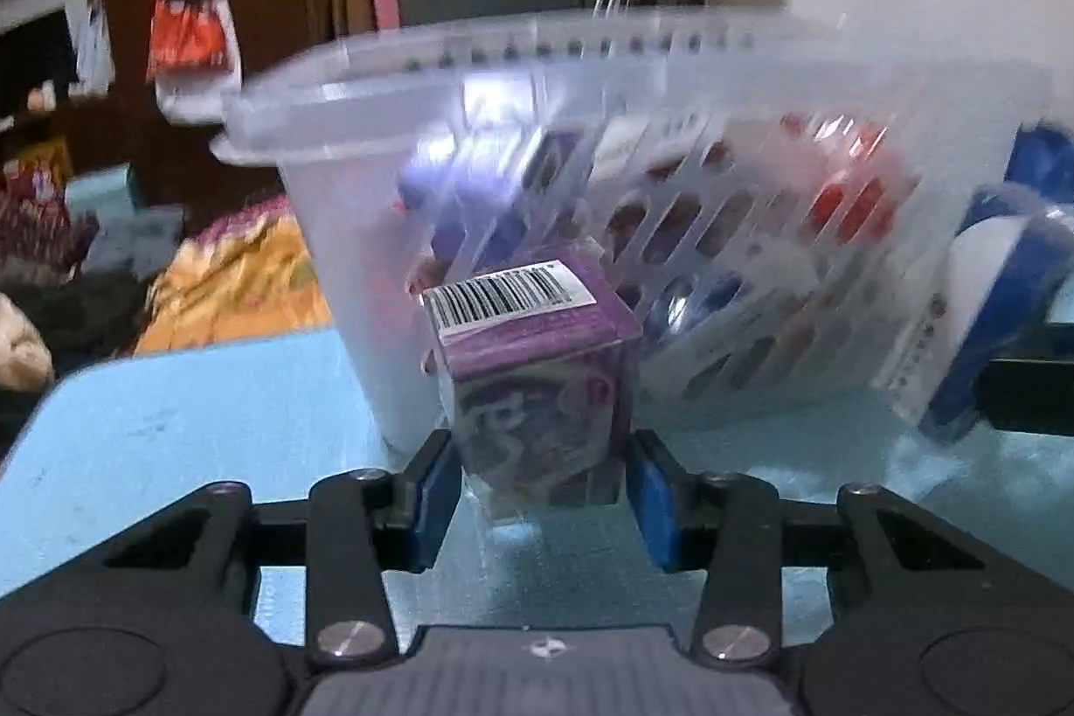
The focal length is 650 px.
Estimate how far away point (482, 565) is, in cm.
18.3
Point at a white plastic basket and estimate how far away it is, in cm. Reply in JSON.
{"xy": [340, 117], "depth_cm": 14.4}
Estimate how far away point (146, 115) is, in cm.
205.4
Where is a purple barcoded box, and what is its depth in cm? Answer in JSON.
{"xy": [539, 342], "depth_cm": 13.3}
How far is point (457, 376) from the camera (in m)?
0.131
